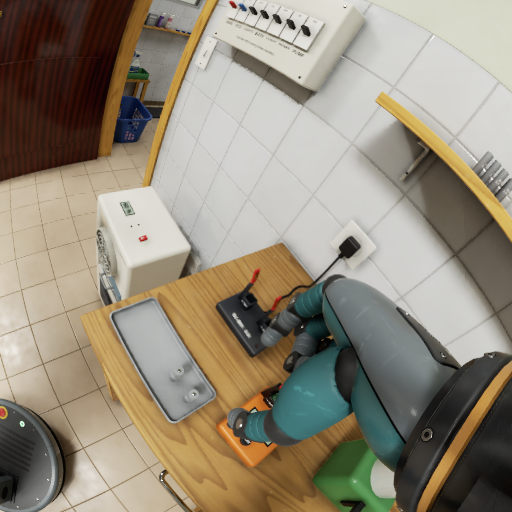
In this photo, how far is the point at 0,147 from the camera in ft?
3.419

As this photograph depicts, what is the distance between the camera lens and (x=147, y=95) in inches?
102.98

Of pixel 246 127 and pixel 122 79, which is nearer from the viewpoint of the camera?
pixel 246 127

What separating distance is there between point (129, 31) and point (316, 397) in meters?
2.007

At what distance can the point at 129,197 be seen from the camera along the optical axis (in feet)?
2.711

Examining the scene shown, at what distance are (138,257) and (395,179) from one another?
67.5cm

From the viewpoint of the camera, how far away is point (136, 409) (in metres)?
0.314

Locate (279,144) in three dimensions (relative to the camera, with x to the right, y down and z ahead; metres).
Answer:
(0.060, -0.283, 0.633)

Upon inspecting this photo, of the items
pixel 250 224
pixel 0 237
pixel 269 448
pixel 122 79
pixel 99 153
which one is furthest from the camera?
pixel 99 153

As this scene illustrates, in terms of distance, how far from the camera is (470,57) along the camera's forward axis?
0.272 metres

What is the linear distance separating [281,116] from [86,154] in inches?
70.27

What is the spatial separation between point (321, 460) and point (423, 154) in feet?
1.940

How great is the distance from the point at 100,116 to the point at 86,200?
24.76 inches

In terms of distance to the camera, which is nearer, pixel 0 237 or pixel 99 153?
pixel 0 237

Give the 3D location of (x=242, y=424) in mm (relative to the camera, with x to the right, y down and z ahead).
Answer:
(-8, 94, 128)

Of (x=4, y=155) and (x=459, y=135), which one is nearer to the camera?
(x=459, y=135)

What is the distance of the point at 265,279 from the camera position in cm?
59.5

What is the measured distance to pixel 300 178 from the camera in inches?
24.38

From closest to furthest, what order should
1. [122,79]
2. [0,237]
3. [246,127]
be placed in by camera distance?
1. [246,127]
2. [0,237]
3. [122,79]

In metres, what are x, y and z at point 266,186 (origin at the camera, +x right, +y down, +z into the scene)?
(0.028, -0.187, 0.699)

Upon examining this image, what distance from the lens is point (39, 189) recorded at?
1.359m

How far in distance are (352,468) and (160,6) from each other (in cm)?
339.1

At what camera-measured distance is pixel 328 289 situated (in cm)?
13.0
